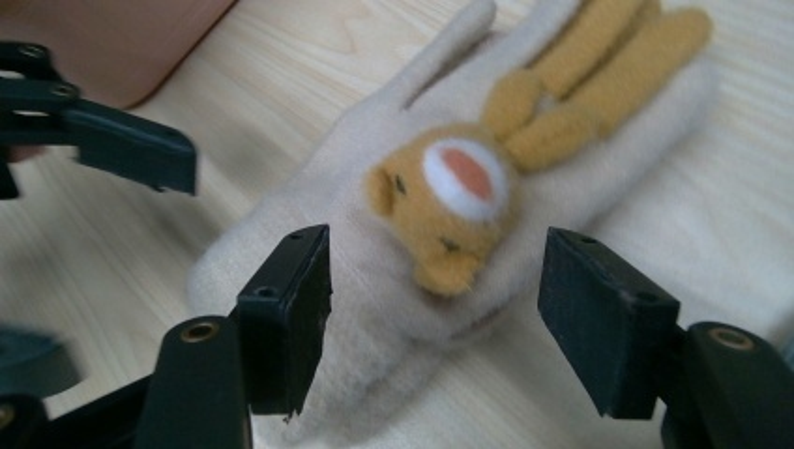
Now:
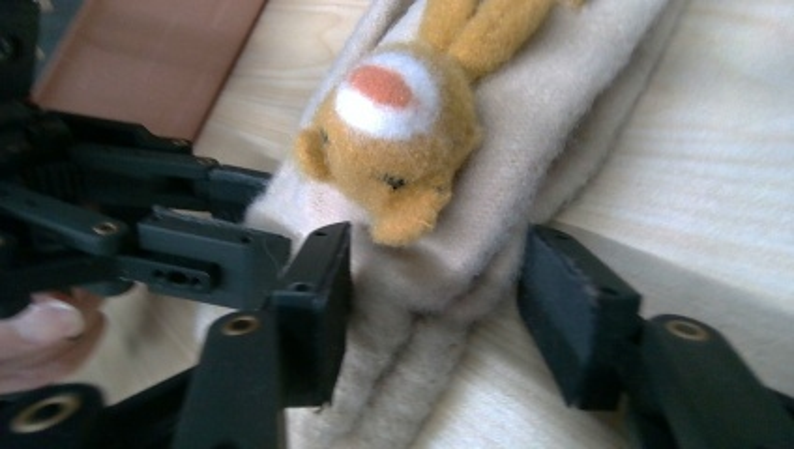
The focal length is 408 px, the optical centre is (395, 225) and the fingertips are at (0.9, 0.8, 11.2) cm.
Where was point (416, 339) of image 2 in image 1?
[404, 356]
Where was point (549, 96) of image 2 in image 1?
[566, 208]
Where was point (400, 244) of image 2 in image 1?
[441, 294]
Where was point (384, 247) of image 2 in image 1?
[422, 289]
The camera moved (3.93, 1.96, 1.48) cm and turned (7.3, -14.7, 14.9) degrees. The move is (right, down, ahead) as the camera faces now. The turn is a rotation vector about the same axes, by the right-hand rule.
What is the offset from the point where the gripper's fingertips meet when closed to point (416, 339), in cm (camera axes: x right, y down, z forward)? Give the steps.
Match in image 1: (404, 356)
Lens distortion: small
Without the rotation = (404, 356) rotated by (-7.3, 14.7, -14.9) degrees = (559, 402)
Shift in x = 559 - 416 = 143 px
Pixels from centre = 559 - 395 = 164 px
Depth = (focal length × move right - pixels from centre × move ahead) / shift = (408 × 3.93 - 164 × 1.48) / 143 = (1603.44 - 242.72) / 143 = 1360.72 / 143 = 9.5 cm
Right of the camera = (x - centre x) × depth / focal length = (416 - 395) × 9.5 / 408 = 0.5 cm
Down from the camera = (y - centre y) × depth / focal length = (339 - 225) × 9.5 / 408 = 2.7 cm
From the fingertips = (right, down, depth) - fingertips = (0.5, 2.7, 9.5) - (0.9, 0.8, 11.2) = (-0.4, 1.9, -1.7) cm
Would closing now pinch that exact spot? maybe
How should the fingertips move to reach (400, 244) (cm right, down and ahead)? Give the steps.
Match in image 1: (441, 294)
Lens distortion: small
Without the rotation = (441, 294) rotated by (-7.3, 14.7, -14.9) degrees = (580, 325)
Shift in x = 580 - 400 = 180 px
Pixels from centre = 580 - 395 = 185 px
Depth = (focal length × move right - pixels from centre × move ahead) / shift = (408 × 3.93 - 185 × 1.48) / 180 = (1603.44 - 273.8) / 180 = 1329.64 / 180 = 7.4 cm
Right of the camera = (x - centre x) × depth / focal length = (400 - 395) × 7.4 / 408 = 0.1 cm
Down from the camera = (y - centre y) × depth / focal length = (244 - 225) × 7.4 / 408 = 0.3 cm
From the fingertips = (right, down, depth) - fingertips = (0.1, 0.3, 7.4) - (0.9, 0.8, 11.2) = (-0.8, -0.5, -3.8) cm
Would closing now pinch that exact spot? maybe
